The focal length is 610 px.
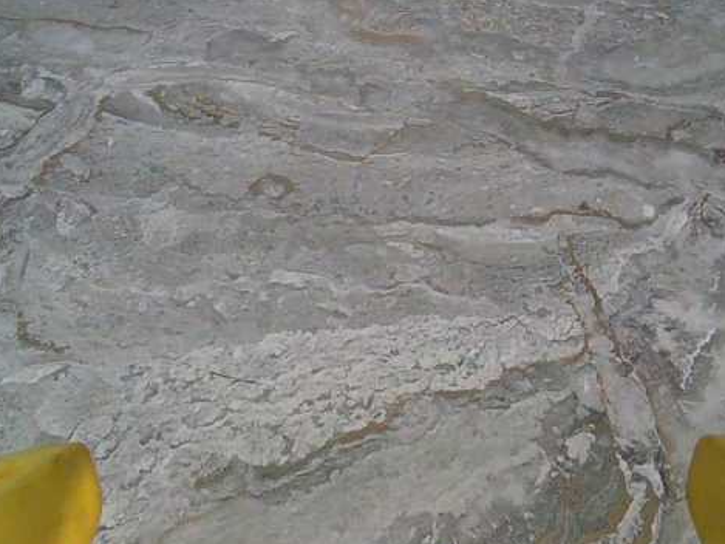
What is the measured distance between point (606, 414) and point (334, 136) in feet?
0.414

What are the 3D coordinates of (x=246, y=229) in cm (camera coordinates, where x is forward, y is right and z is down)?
(19.0, -3.6, -1.3)

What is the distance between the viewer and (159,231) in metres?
0.190

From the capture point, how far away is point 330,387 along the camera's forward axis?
16.1 cm

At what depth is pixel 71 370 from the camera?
0.164 metres

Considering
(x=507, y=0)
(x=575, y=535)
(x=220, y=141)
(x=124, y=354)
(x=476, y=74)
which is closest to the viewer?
(x=575, y=535)

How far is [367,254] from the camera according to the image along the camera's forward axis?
185 millimetres

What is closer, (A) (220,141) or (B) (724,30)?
(A) (220,141)

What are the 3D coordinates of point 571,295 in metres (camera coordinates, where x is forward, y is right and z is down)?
(0.177, 0.062, 0.007)

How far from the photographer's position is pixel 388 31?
24.7 cm

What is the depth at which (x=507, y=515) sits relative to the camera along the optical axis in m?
0.144

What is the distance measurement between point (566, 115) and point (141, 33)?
0.173 meters

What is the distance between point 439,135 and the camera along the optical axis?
214mm

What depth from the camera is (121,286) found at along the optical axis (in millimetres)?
179

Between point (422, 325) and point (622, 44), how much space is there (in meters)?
0.162

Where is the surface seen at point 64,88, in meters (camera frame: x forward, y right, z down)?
(0.227, -0.112, -0.069)

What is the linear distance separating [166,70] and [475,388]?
0.168 metres

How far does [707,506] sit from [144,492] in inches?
4.71

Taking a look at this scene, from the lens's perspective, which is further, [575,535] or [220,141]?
[220,141]

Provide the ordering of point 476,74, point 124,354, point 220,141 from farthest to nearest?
point 476,74 → point 220,141 → point 124,354

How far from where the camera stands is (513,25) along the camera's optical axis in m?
0.251

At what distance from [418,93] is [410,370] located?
0.371 ft

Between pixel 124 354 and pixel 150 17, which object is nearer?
pixel 124 354
